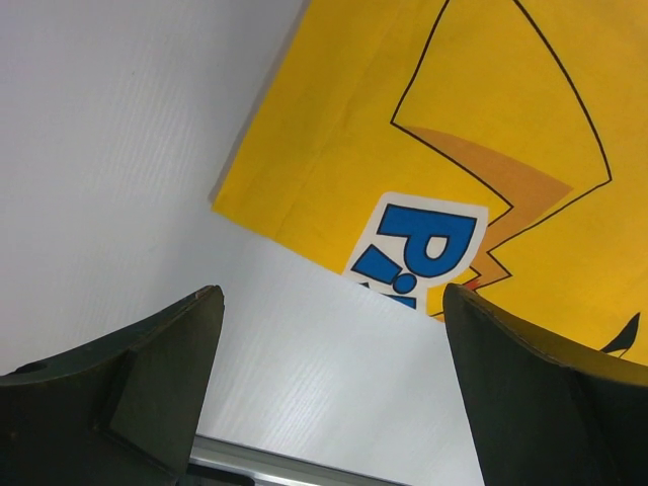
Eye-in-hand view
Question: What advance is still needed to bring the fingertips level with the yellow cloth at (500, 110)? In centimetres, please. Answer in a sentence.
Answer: The along-axis distance from the fingertips to the yellow cloth at (500, 110) works out to 13.3cm.

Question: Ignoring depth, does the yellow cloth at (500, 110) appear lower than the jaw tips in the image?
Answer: No.

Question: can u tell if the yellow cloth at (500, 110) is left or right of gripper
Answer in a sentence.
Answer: To line up with the yellow cloth at (500, 110), the gripper must shift right.

